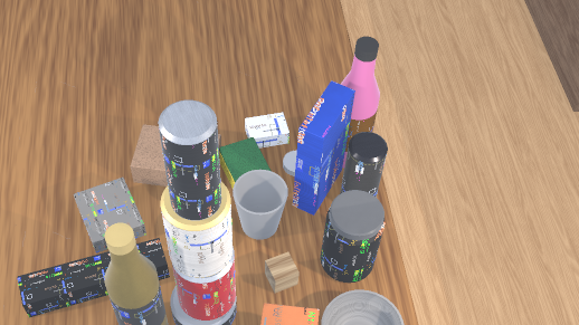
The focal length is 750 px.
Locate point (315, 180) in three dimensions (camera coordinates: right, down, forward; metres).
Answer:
(0.036, 0.025, 1.023)

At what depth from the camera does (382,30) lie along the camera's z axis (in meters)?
2.51

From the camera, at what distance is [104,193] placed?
3.488ft

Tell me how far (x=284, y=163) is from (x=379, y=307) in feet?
0.90

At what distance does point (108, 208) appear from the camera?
1049mm

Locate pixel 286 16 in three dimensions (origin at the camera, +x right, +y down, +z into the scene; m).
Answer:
(-0.005, -0.259, 1.342)

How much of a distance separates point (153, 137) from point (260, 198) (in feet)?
0.61

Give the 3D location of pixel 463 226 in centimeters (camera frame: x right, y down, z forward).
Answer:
(48.1, 17.6, 205.2)

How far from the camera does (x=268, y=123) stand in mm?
1157

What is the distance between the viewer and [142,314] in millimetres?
881

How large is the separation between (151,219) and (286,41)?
0.42 m

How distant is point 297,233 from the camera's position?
1070mm

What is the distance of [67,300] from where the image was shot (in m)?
0.98

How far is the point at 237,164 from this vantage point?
1094 millimetres

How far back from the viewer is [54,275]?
0.97m
